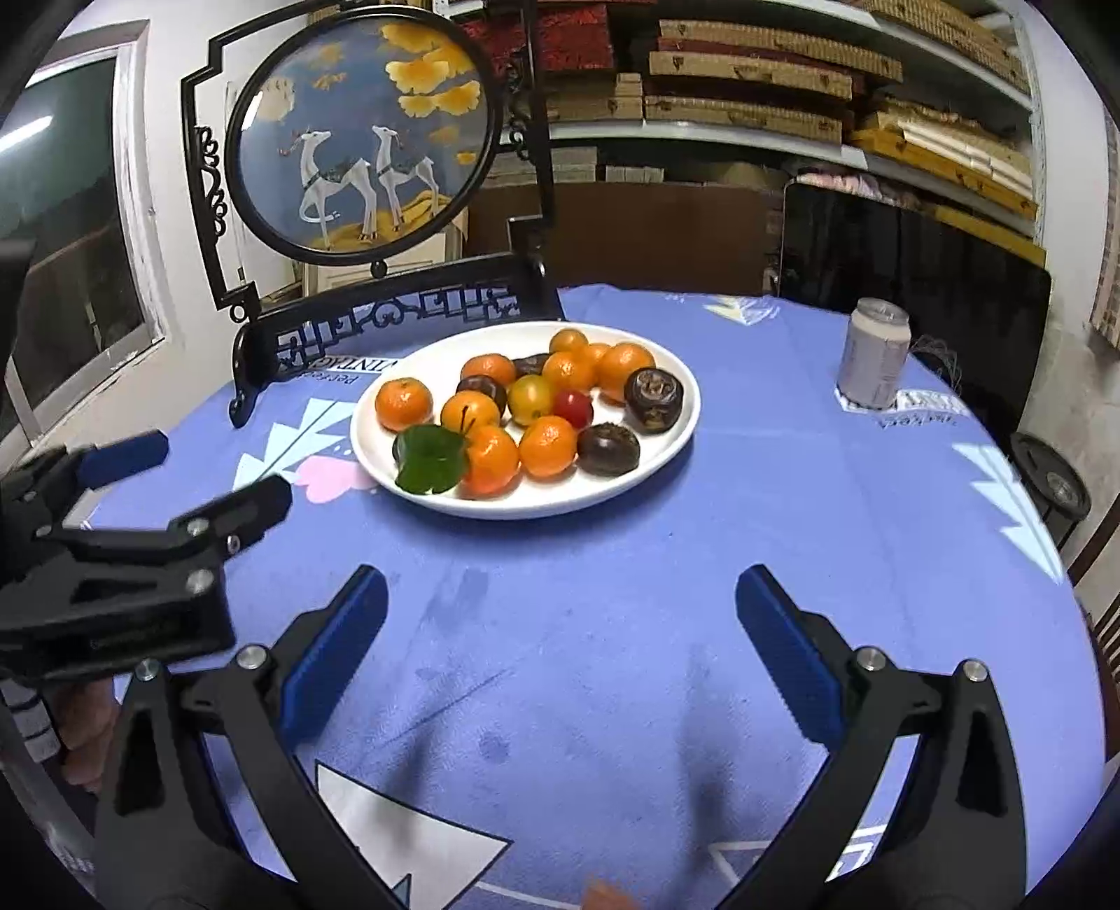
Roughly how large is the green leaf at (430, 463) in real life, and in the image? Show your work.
Physical size ≈ 3.8 cm
Edge pixels: (427, 422), (433, 494)
Apparent size = √((433 - 427)² + (494 - 422)²) = 72 px
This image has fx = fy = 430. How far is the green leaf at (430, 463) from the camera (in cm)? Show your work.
Distance from the camera = focal length × physical size / apparent size = 430 × 3.8 / 72 = 22.7 cm
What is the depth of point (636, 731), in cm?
14.6
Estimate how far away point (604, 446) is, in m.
0.254
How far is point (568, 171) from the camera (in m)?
1.008
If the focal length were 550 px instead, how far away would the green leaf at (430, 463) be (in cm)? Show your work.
Distance from the camera = focal length × physical size / apparent size = 550 × 3.8 / 72 = 29.0 cm
